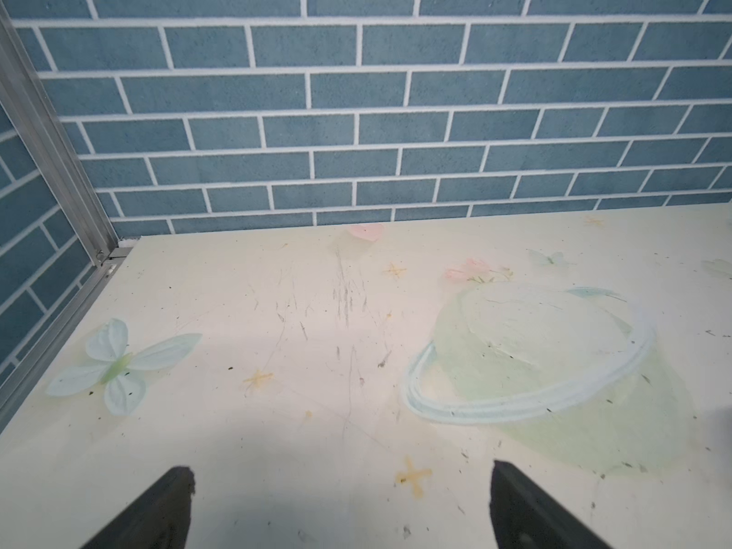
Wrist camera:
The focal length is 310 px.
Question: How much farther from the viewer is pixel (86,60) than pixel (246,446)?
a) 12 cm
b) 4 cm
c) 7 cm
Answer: a

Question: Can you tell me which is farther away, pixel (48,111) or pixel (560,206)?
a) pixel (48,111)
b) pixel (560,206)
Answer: b

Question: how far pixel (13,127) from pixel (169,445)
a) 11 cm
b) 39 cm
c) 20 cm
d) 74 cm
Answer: b

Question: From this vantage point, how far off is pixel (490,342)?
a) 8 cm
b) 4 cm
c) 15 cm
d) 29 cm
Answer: d

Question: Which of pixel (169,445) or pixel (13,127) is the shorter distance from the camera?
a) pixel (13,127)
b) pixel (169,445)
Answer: b

